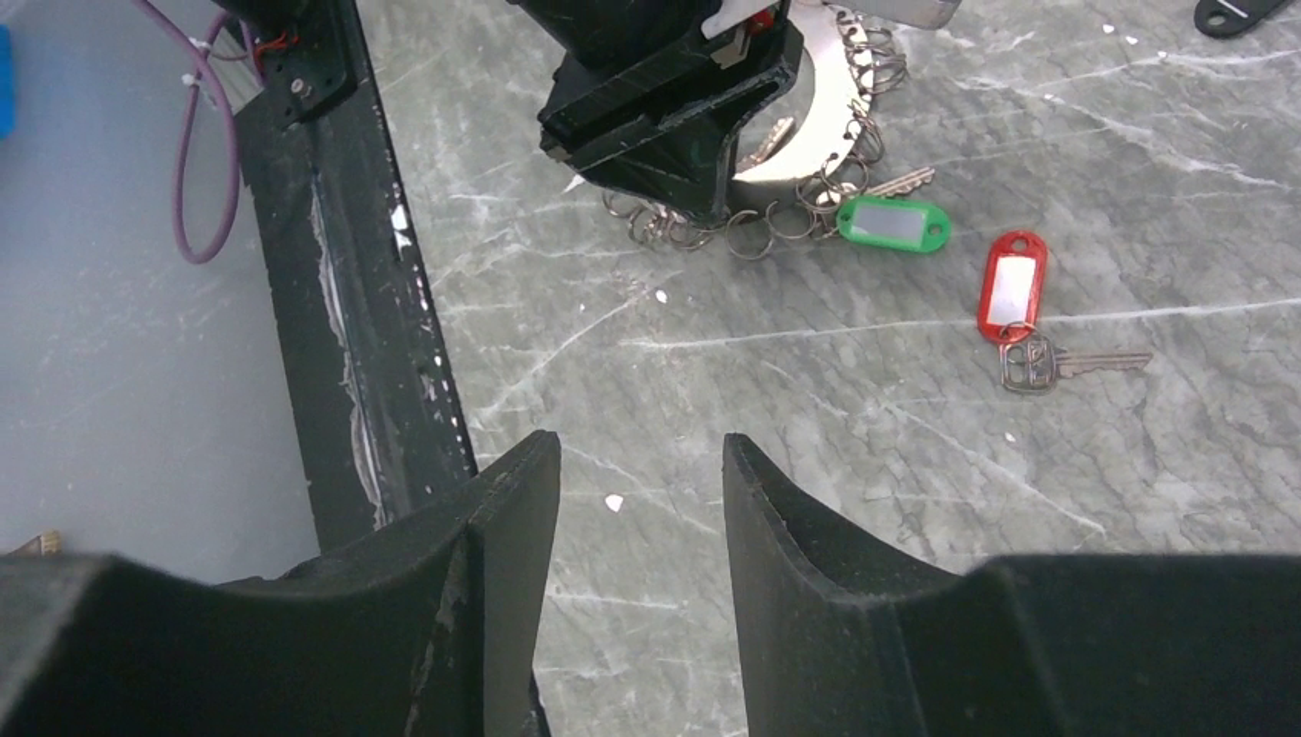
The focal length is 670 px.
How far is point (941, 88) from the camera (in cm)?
30.5
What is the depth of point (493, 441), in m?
0.367
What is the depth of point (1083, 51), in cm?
28.4
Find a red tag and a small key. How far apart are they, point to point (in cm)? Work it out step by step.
Red tag: pixel (1017, 252), depth ≈ 27.9 cm
Small key: pixel (1036, 361), depth ≈ 27.1 cm
Difference across the image ≈ 4.6 cm
Depth difference = 27.9 - 27.1 = 0.8 cm
Straight-line distance = sqrt(difference across the image^2 + depth difference^2) = sqrt(4.6^2 + 0.8^2) = 4.7 cm
